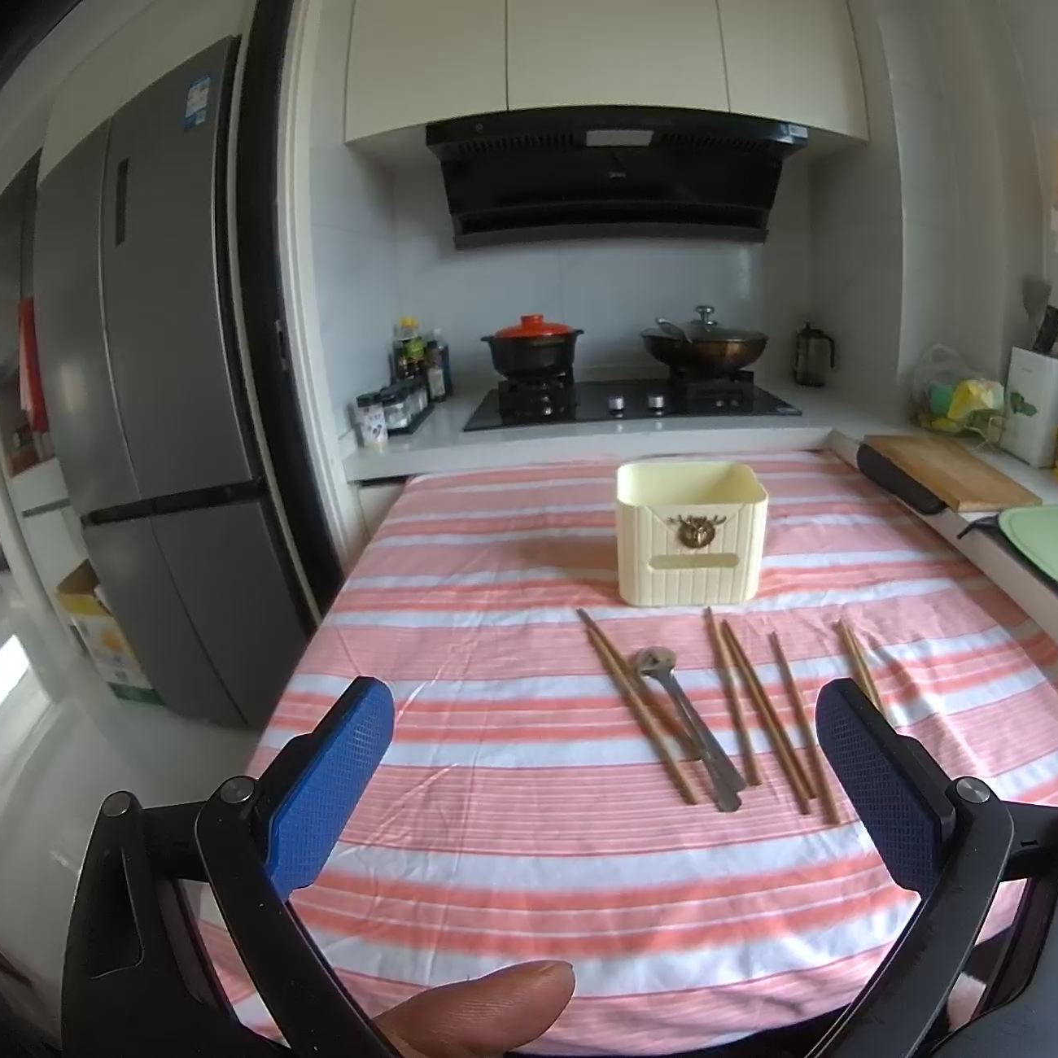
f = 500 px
More than 9.4 inches wide: is that true of the cream utensil box at <690, 523>? Write 1 for yes and 0 for no. -> 0
What is the Euclidean distance between the cream utensil box at <690, 523> and the pink-and-white striped cloth at <518, 824>, in inches? -> Roughly 12.9 inches
